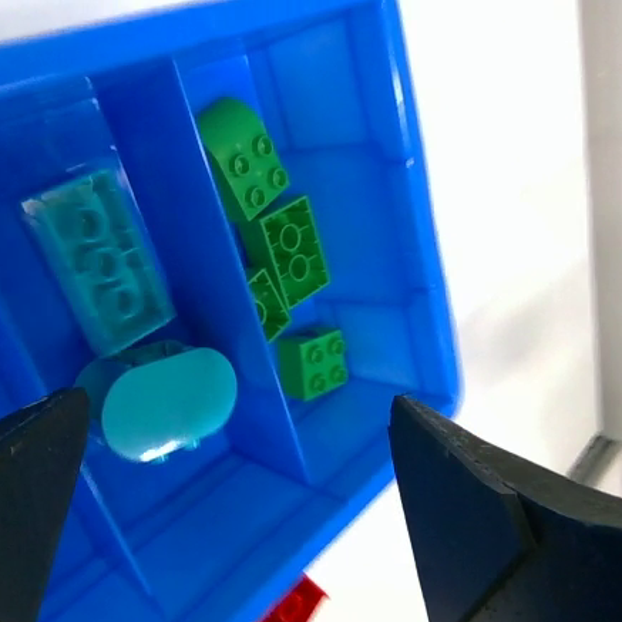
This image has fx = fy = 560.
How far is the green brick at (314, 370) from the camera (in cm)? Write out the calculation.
Physical span ~ 3.4 cm
Opposite edges: (306, 332), (319, 394)
Span in the image = sqrt((319 - 306)**2 + (394 - 332)**2) = 63 px
Distance from the camera = focal length * physical span / span in the image = 560 * 3.4 / 63 = 30.2 cm
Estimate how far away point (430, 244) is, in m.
0.24
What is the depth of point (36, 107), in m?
0.19
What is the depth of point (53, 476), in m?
0.13
